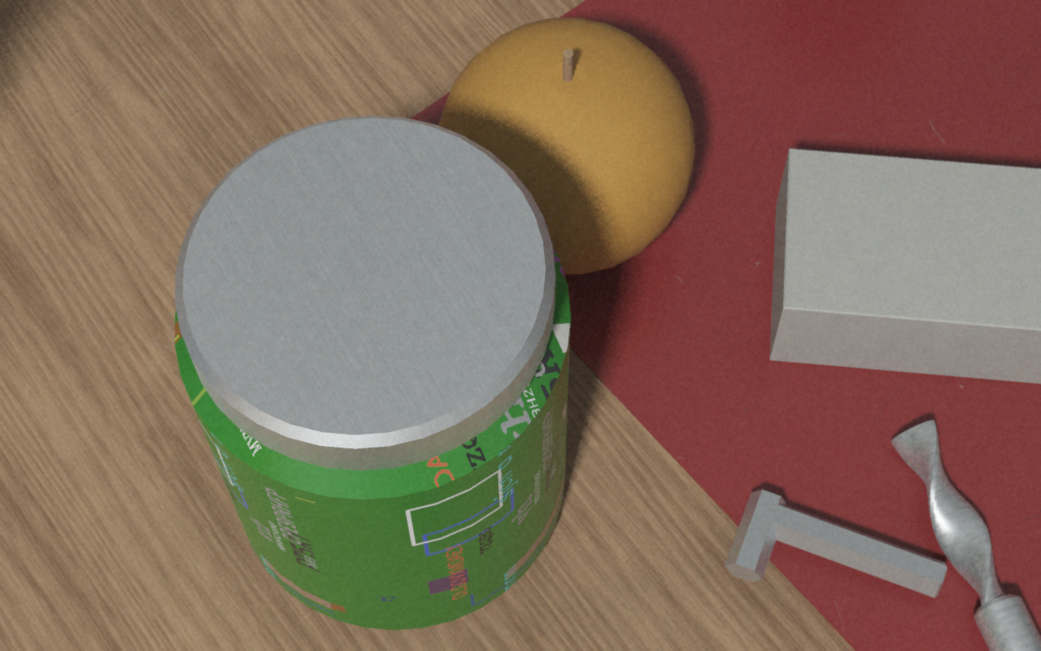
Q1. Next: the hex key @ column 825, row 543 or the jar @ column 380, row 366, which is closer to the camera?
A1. The jar

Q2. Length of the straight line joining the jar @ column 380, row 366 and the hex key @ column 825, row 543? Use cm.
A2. 14.6 centimeters

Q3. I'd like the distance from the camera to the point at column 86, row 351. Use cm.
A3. 47.4 centimeters

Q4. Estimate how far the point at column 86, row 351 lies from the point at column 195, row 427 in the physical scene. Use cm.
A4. 3.9 centimeters

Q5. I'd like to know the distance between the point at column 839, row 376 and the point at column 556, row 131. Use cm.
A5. 10.4 centimeters

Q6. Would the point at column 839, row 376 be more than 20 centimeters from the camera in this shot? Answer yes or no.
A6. Yes

